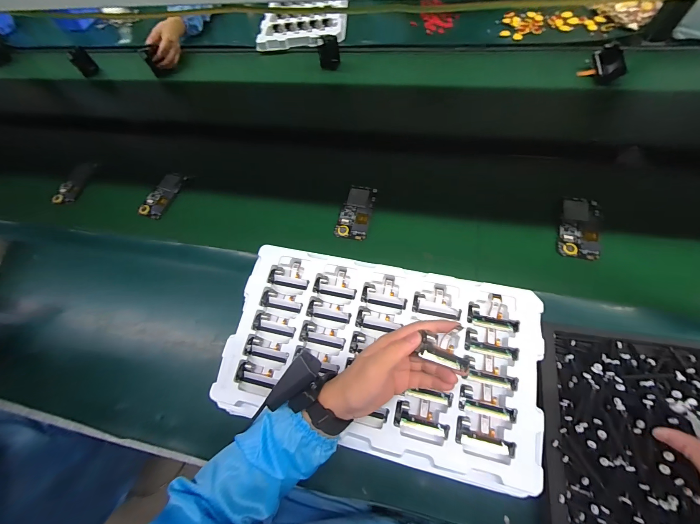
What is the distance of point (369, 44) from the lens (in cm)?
82.7

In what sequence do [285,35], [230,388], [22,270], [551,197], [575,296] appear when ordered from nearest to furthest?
[230,388] < [575,296] < [551,197] < [22,270] < [285,35]

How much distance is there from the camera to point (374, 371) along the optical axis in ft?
0.98

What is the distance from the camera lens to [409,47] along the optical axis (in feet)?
2.72

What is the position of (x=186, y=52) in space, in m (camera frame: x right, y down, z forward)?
(-0.484, -0.621, 0.871)

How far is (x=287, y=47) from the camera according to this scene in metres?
0.83

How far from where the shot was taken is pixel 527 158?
1.980 ft

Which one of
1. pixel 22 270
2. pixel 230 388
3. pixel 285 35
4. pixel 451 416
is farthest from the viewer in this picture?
pixel 285 35

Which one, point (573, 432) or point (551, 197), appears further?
point (551, 197)

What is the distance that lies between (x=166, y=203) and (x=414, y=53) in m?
0.76

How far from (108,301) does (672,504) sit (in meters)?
1.16

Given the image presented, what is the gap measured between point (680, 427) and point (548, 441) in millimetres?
133

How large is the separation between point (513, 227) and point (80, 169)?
0.98 metres

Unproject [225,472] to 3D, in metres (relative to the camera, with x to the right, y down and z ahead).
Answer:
(-0.142, 0.241, 0.336)

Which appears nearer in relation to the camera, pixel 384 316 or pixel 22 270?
pixel 384 316

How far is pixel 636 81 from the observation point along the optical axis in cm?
77.7

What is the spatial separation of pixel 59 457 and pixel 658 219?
4.215 feet

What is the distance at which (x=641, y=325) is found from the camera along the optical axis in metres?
0.44

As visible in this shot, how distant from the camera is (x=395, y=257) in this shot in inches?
21.37

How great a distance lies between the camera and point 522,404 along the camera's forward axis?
0.37 m

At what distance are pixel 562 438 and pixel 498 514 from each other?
132 millimetres

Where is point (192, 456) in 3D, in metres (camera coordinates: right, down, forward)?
(-0.252, 0.312, 0.471)

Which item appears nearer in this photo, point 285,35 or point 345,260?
point 345,260
